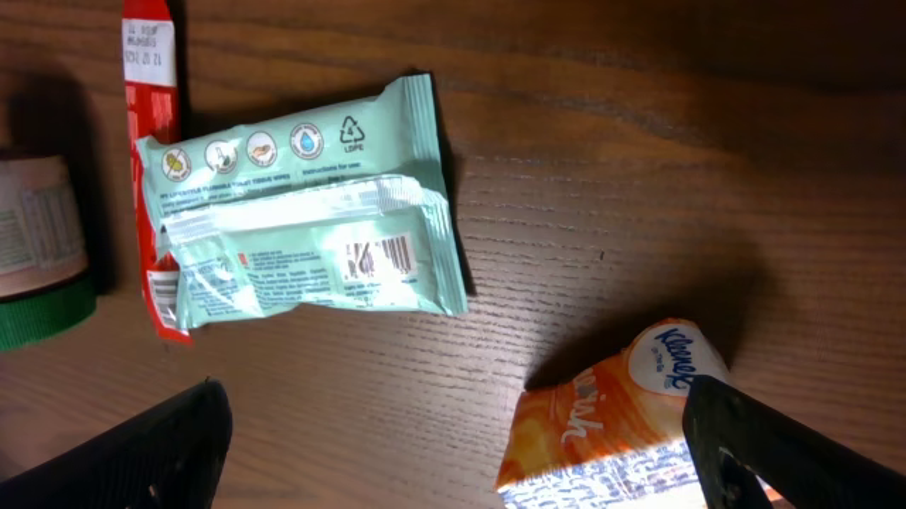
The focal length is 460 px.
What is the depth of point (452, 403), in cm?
19.5
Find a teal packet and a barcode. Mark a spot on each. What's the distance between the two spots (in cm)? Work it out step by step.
Teal packet: at (344, 245), depth: about 16.9 cm
Barcode: at (378, 256), depth: about 16.7 cm
Gap in the image plane: about 1.3 cm
Depth gap = 16.9 - 16.7 = 0.2 cm
Distance = sqrt(gap in the image plane^2 + depth gap^2) = sqrt(1.3^2 + 0.2^2) = 1.3 cm
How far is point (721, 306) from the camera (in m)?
0.151
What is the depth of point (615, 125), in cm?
14.6
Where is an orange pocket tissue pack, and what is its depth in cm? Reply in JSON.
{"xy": [596, 454], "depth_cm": 12.4}
